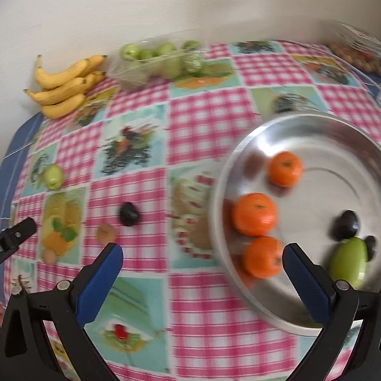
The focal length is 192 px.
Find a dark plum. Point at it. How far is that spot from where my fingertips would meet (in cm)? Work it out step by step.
Where the fingertips would meet: pixel (202, 242), depth: about 12.9 cm
Dark plum: pixel (130, 213), depth: about 19.7 cm
Forward = object depth - fingertip depth = 19.7 - 12.9 = 6.8 cm
Right of the fingertips: about -7.8 cm
Down from the fingertips: about -1.1 cm
Straight-line distance = sqrt(forward^2 + right^2 + down^2) = sqrt(6.8^2 + (-7.8)^2 + (-1.1)^2) = 10.4 cm
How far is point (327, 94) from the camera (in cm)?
23.4
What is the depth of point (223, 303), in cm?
16.0
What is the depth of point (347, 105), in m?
0.220
